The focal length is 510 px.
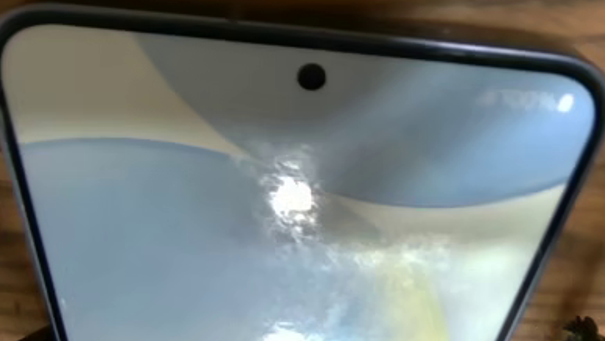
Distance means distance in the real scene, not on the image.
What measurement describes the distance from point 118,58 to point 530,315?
83 mm

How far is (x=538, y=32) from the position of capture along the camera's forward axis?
0.06 meters

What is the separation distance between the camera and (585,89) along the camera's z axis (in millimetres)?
67

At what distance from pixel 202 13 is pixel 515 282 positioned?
0.07 m

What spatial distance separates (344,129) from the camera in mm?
69

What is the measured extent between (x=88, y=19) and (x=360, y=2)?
3.3 centimetres

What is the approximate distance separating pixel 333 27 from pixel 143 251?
0.04 m

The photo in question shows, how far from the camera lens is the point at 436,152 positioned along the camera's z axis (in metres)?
0.07

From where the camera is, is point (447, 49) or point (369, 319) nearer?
point (447, 49)

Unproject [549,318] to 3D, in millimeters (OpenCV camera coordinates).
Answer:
(47, 28, 94)

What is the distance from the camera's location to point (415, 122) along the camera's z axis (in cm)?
6.9

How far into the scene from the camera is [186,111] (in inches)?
2.68

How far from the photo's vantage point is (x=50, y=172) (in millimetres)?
74

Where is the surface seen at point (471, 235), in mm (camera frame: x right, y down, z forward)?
(27, 10, 78)

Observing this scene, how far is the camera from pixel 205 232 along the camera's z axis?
0.08m

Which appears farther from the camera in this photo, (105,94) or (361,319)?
(361,319)

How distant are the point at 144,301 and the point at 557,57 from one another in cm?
7.3

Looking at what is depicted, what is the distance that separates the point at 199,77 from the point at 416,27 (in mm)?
28

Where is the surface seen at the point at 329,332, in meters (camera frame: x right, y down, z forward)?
(0.005, 0.029, 0.090)

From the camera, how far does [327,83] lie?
6.6 centimetres
